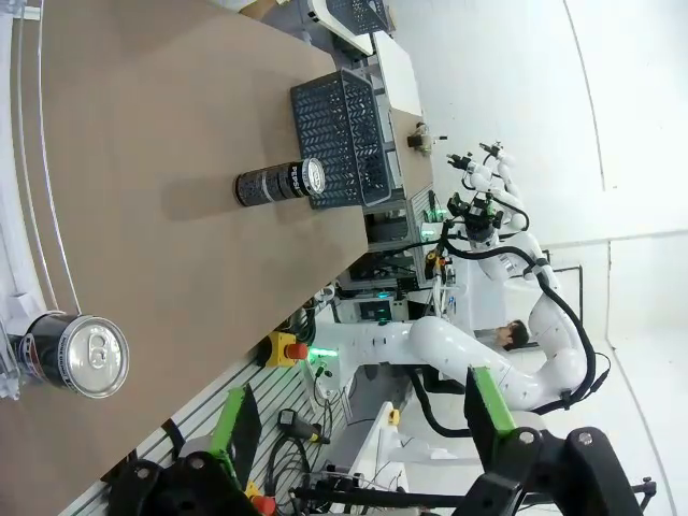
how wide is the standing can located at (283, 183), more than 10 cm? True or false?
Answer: false
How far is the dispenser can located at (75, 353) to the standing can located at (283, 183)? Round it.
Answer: Best guess: 0.41 m.
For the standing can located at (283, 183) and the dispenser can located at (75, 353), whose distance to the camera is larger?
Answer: the standing can
